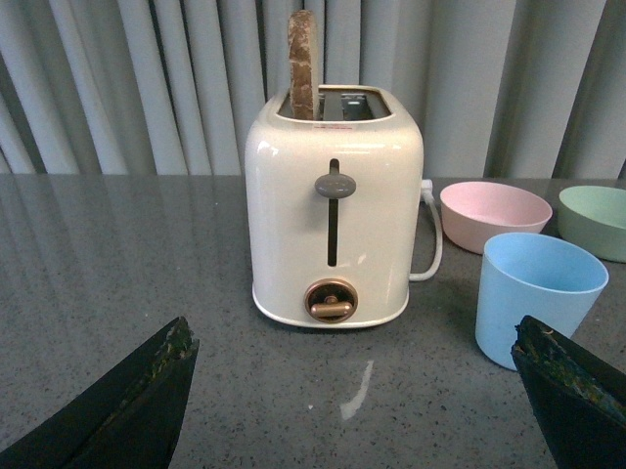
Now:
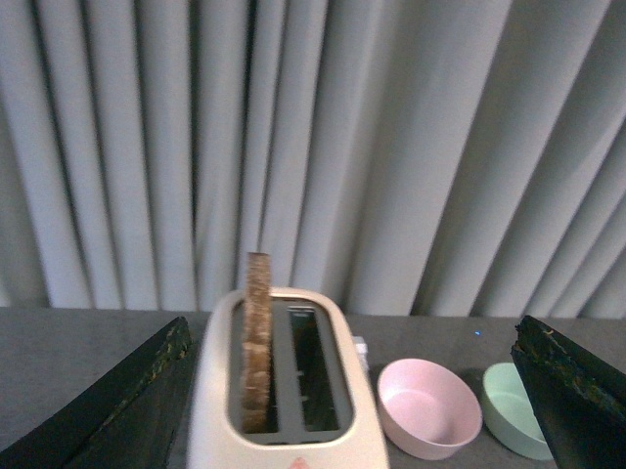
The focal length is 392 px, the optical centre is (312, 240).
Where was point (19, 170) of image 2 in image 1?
[125, 41]
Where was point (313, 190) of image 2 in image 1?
[369, 27]
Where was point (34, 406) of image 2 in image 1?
[145, 219]
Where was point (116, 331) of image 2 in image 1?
[207, 186]
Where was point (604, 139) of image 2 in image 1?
out of view
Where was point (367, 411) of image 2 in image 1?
[403, 114]
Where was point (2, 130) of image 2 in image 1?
[111, 4]
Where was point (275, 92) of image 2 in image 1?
out of view
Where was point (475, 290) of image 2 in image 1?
[557, 140]
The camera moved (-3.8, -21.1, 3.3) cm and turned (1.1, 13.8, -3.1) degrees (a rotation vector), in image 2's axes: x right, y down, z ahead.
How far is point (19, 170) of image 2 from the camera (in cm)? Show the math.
Match in image 1: (125, 41)
Lens distortion: small
Without the rotation = (125, 41) rotated by (-1.1, -13.8, 3.1) degrees = (8, 5)
Parallax in y = 5 - 170 = -165 px
Pixels from centre = 5 - 240 = -235 px
Depth = (focal length * move down - pixels from centre * move ahead) / parallax = (392 * (-21.1) - (-235) * 3.3) / (-165) = (-8271.2 - (-775.5)) / (-165) = -7495.7 / (-165) = 45.4 cm
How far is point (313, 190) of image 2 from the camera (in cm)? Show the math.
Match in image 1: (369, 27)
Lens distortion: small
Without the rotation = (369, 27) rotated by (-1.1, -13.8, 3.1) degrees = (285, 39)
Parallax in y = 39 - 190 = -151 px
Pixels from centre = 39 - 240 = -201 px
Depth = (focal length * move down - pixels from centre * move ahead) / parallax = (392 * (-21.1) - (-201) * 3.3) / (-151) = (-8271.2 - (-663.3)) / (-151) = -7607.9 / (-151) = 50.4 cm
